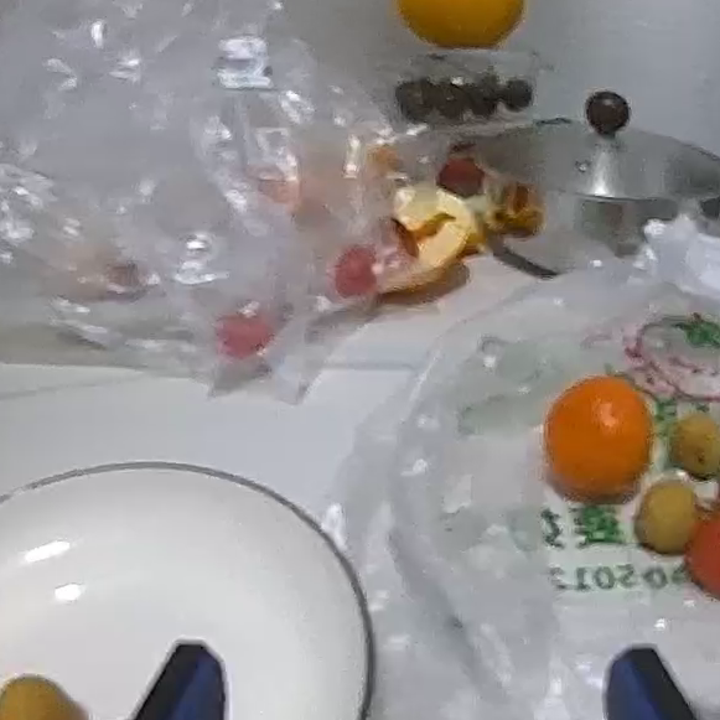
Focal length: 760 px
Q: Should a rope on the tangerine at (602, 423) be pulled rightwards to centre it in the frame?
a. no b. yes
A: a
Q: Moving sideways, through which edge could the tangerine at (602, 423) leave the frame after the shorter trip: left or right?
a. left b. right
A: b
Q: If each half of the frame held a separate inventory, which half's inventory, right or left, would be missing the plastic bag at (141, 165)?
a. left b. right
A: b
